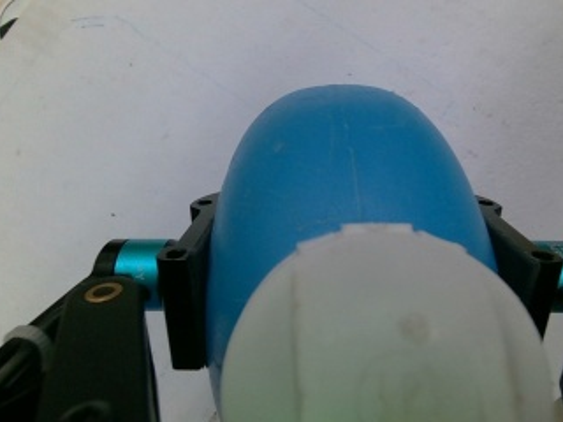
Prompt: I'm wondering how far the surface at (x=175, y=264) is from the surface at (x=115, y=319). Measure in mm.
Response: 19 mm

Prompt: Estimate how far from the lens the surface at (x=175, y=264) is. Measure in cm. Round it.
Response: 9 cm

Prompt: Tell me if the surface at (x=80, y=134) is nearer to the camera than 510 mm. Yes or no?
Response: yes

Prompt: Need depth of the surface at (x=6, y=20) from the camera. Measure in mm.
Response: 272 mm

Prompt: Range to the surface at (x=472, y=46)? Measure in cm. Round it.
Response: 23 cm

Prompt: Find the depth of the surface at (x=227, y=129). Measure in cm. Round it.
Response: 24 cm

